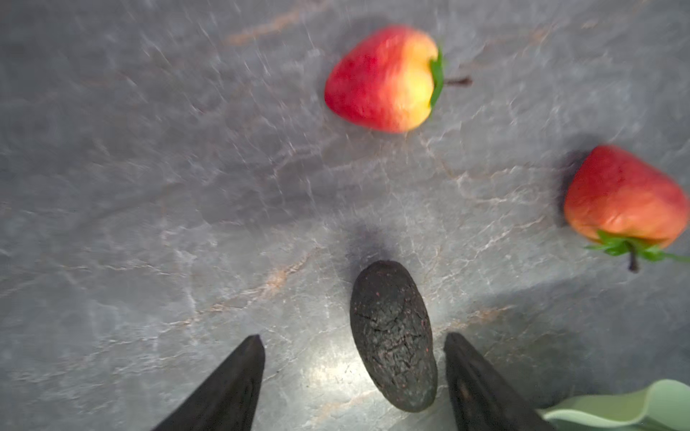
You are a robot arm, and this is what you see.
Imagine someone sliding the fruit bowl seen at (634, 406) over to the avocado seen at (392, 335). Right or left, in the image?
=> left
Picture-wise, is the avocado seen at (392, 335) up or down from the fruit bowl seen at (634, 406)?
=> up
